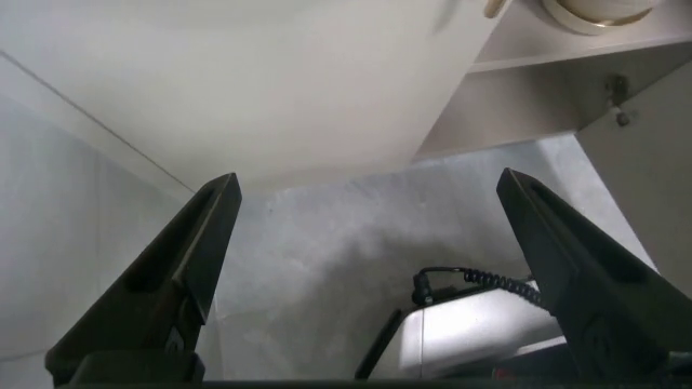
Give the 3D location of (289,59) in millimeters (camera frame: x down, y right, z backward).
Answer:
(-118, -47, -297)

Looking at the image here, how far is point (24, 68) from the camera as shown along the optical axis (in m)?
0.239

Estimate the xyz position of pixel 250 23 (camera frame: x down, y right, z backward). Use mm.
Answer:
(-124, -67, -247)

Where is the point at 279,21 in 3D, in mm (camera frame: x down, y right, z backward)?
(-127, -47, -251)

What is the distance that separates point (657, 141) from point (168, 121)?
733mm

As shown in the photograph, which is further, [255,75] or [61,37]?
[255,75]

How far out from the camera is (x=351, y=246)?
772 millimetres

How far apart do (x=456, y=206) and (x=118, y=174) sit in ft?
2.139

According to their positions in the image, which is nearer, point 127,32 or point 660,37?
point 127,32

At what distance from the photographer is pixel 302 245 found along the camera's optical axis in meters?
0.766

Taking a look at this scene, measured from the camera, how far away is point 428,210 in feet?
2.633

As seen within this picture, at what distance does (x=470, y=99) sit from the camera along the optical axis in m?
0.725

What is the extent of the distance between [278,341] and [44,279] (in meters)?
0.492

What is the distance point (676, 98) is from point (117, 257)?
0.812m

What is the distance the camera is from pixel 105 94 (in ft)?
0.929

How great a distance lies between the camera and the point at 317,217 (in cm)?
78.2

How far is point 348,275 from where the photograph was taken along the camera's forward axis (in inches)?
29.89

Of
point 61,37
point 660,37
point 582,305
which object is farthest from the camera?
point 660,37

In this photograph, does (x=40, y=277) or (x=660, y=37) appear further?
(x=660, y=37)

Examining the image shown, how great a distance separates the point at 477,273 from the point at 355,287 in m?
0.288

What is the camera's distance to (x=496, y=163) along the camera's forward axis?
839mm

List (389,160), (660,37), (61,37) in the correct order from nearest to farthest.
(61,37) → (660,37) → (389,160)

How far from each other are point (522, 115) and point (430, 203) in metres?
0.263
